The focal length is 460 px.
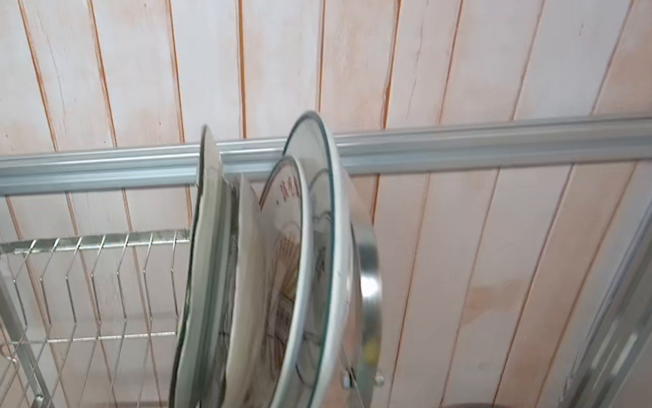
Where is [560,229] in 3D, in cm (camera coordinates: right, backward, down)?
(24.9, -60.7, 3.2)

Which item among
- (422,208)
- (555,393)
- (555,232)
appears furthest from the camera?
(555,393)

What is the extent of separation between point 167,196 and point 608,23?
17.28 inches

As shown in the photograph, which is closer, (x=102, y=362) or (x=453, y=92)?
(x=453, y=92)

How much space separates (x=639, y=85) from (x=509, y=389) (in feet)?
1.249

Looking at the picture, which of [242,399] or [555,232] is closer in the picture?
[242,399]

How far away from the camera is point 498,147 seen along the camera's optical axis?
51.7 centimetres

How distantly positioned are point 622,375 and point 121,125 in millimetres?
656

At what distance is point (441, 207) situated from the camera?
1.875ft

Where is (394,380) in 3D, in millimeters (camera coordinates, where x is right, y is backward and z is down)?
(91, -680, 235)

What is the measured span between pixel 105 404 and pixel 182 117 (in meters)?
0.429

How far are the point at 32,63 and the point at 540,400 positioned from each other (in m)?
0.770

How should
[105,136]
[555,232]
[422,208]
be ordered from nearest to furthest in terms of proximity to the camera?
[105,136]
[422,208]
[555,232]

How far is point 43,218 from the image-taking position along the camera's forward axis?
49.7cm

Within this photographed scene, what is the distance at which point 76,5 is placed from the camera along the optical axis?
16.69 inches

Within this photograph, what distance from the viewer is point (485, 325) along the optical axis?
65.2 cm

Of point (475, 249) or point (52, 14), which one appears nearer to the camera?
point (52, 14)

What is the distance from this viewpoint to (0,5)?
0.409m

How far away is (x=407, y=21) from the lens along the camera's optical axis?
48.3cm

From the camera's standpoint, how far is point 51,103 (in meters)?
0.455

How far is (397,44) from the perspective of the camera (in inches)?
19.32

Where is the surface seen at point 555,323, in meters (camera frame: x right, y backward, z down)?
(0.276, -0.666, 0.146)

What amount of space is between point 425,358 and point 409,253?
163mm
